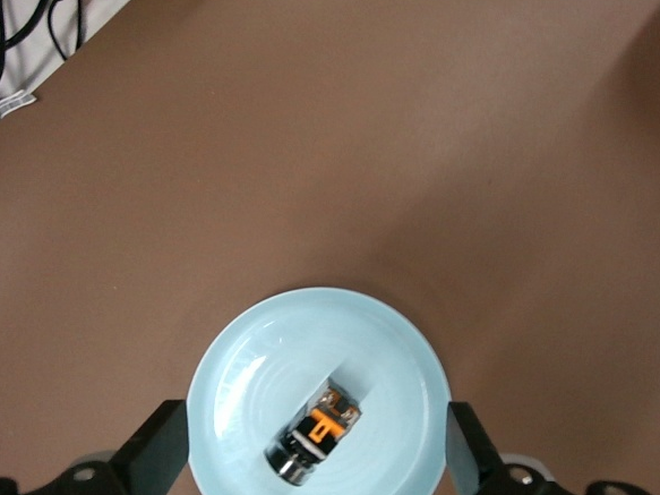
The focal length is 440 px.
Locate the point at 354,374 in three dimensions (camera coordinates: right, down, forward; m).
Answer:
(0.018, 0.093, 0.319)

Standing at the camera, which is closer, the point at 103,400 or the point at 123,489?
the point at 123,489

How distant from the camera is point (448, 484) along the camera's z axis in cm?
31.6

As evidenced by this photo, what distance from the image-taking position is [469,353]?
1.073 feet

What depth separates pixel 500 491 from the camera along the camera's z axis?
9.6 centimetres

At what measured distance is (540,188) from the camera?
0.342m

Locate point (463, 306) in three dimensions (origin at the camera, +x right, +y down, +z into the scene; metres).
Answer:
(0.102, 0.045, 0.331)

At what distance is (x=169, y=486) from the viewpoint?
0.135 metres

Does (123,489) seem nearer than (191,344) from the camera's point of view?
Yes

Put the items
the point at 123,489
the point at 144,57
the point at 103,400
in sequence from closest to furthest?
1. the point at 123,489
2. the point at 103,400
3. the point at 144,57

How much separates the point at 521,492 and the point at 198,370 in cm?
24.8

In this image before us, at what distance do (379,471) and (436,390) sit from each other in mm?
73

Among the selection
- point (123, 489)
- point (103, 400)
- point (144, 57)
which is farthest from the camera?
point (144, 57)

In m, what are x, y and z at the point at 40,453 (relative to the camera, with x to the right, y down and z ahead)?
(-0.206, 0.147, 0.313)

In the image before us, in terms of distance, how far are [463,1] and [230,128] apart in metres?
0.216

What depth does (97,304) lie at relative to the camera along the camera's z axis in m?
0.325

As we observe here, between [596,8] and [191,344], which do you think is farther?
[596,8]

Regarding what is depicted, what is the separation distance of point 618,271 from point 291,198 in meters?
0.263

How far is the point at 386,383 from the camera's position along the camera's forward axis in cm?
31.8

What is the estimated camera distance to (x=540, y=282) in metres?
0.334

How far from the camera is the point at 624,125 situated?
1.145ft

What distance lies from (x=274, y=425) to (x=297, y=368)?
0.142 ft

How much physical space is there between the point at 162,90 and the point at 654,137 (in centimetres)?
39.5
